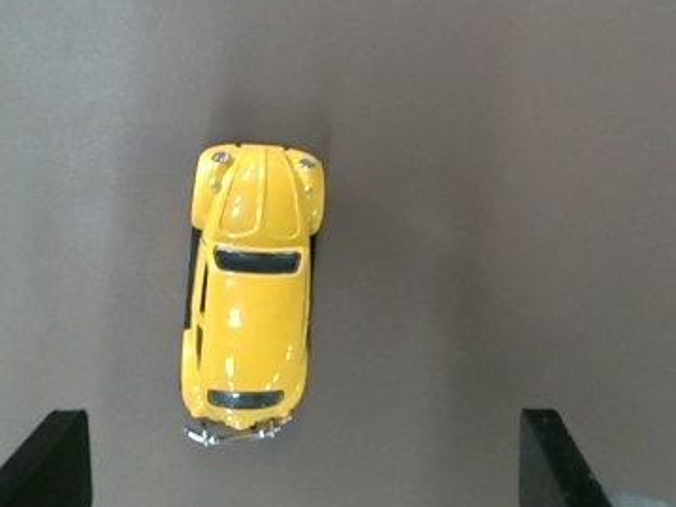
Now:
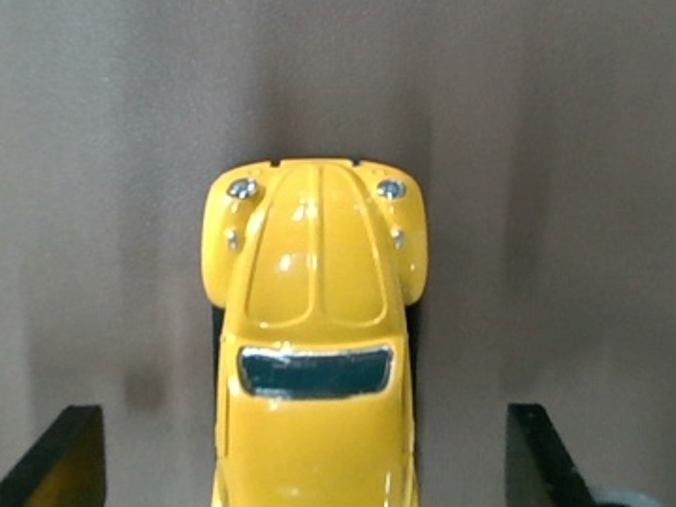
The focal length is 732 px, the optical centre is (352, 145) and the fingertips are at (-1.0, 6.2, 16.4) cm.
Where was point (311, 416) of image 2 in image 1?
[253, 283]
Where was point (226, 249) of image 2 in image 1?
[210, 191]
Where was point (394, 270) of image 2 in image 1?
[305, 210]
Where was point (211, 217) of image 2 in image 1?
[202, 171]
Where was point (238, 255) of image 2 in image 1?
[216, 194]
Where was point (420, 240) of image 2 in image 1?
[321, 196]
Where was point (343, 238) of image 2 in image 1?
[277, 189]
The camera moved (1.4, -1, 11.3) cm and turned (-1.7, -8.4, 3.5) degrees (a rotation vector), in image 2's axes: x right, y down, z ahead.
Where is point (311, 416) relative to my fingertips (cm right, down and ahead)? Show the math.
In image 1: (253, 283)
Lens distortion: small
Without the rotation = (253, 283) rotated by (1.7, 8.4, -3.5) degrees = (369, 262)
Shift in y = 262 - 416 = -154 px
Pixels from centre = 262 - 145 = 117 px
Depth = (focal length · move down - pixels from centre · move ahead) / shift = (732 · (-1) - 117 · 11.3) / (-154) = (-732 - 1322.1) / (-154) = -2054.1 / (-154) = 13.3 cm
Right of the camera = (x - centre x) · depth / focal length = (311 - 352) · 13.3 / 732 = -0.7 cm
Down from the camera = (y - centre y) · depth / focal length = (416 - 145) · 13.3 / 732 = 4.9 cm
From the fingertips = (right, down, depth) - fingertips = (-0.7, 4.9, 13.3) - (-1.0, 6.2, 16.4) = (0.3, -1.3, -3.1) cm
Between the fingers? maybe
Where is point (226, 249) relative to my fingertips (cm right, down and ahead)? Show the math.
In image 1: (210, 191)
Lens distortion: small
Without the rotation = (210, 191) rotated by (1.7, 8.4, -3.5) degrees = (321, 174)
Shift in x = 321 - 226 = 95 px
Pixels from centre = 321 - 352 = -31 px
Depth = (focal length · move right - pixels from centre · move ahead) / shift = (732 · 1.4 - (-31) · 11.3) / 95 = (1024.8 - (-350.3)) / 95 = 1375.1 / 95 = 14.5 cm
Right of the camera = (x - centre x) · depth / focal length = (226 - 352) · 14.5 / 732 = -2.5 cm
Down from the camera = (y - centre y) · depth / focal length = (249 - 145) · 14.5 / 732 = 2.1 cm
From the fingertips = (right, down, depth) - fingertips = (-2.5, 2.1, 14.5) - (-1.0, 6.2, 16.4) = (-1.5, -4.1, -1.9) cm
Between the fingers? no
